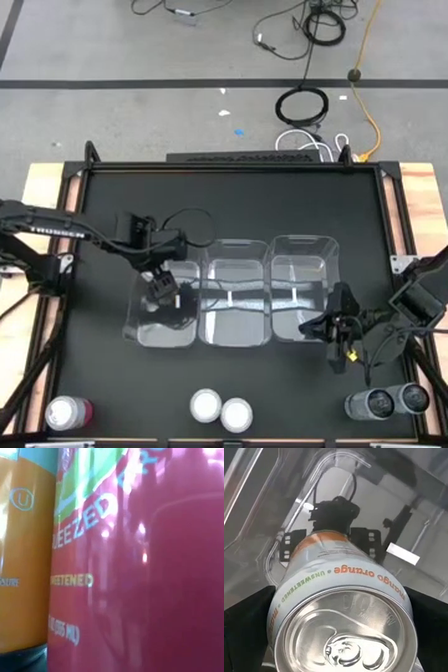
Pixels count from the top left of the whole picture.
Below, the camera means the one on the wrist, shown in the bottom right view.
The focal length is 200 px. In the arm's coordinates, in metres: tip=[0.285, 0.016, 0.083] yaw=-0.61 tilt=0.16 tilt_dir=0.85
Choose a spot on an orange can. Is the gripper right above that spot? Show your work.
Orange can: at (342, 610)
Spot straight below the gripper: (340, 597)
Error right in the picture ≈ -0.003 m
Error up in the picture ≈ 0.008 m (measured parallel to the ground, though from here the point appears below the landing spot)
Picture right, in the arm's axes = (cos(yaw), sin(yaw)) = (cos(-0.61), sin(-0.61)) = (0.820, -0.573)
Picture up, in the arm's axes = (-sin(yaw), cos(yaw)) = (0.573, 0.820)
Move = error right × picture right + error up × picture up = -0.003 × (0.820, -0.573) + 0.008 × (0.573, 0.820) = (0.002, 0.008) m
Target = tip + move = (0.285, 0.016) + (0.002, 0.008) = (0.287, 0.024) m
Distance to move = √(0.002² + 0.008²) = 0.008 m
Lined up (within 0.02 m)? 0.008 < 0.02, so yes
